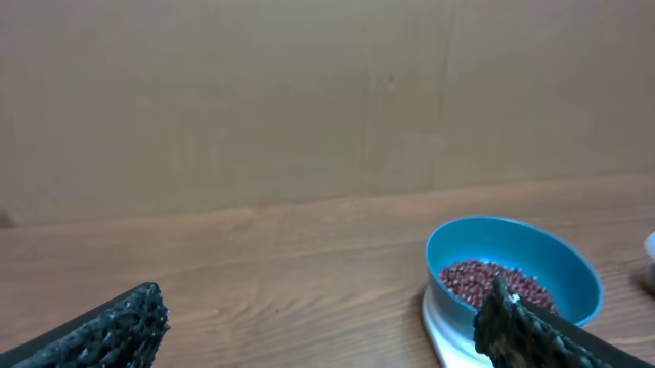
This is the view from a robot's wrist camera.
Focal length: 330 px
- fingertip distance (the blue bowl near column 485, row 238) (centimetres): 38.9
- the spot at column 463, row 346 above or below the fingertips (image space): below
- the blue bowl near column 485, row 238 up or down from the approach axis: down
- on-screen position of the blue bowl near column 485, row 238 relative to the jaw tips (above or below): above
